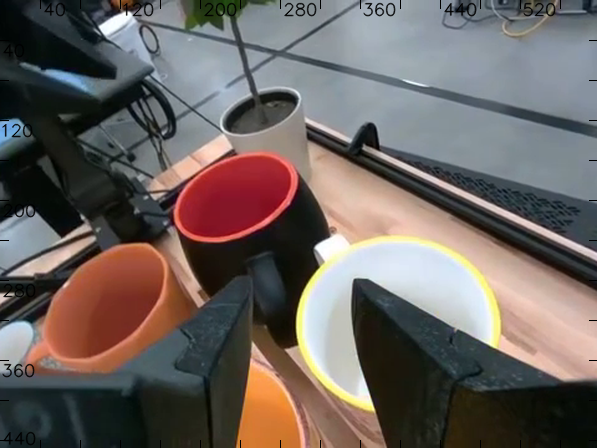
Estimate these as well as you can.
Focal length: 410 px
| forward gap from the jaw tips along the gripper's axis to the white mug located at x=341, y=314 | 81 millimetres |
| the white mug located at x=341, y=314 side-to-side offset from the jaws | Right 30 millimetres |
